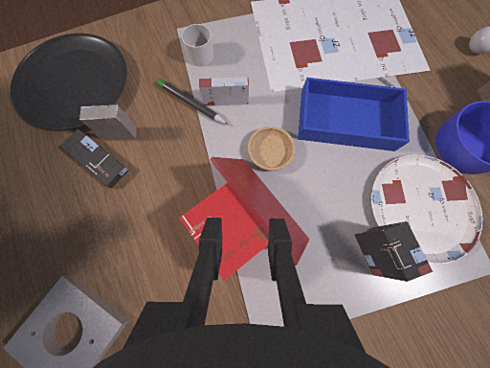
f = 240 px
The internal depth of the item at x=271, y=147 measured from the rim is 1.3 centimetres.
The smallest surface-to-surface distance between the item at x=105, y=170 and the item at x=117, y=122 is 1.2 centimetres.
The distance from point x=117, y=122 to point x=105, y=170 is 7.6 centimetres.
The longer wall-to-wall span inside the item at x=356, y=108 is 15.2 centimetres.
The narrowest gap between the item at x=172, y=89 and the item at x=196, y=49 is 5.8 centimetres.
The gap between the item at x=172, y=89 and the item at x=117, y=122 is 8.0 centimetres.
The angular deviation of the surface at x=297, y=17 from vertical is 90 degrees.
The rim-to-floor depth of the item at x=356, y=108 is 3.2 centimetres.
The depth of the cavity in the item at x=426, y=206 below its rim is 0.9 centimetres.
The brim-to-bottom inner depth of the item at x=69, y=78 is 1.1 centimetres.
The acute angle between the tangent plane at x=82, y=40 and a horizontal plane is 24 degrees.
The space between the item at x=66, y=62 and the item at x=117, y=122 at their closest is 1.4 centimetres.
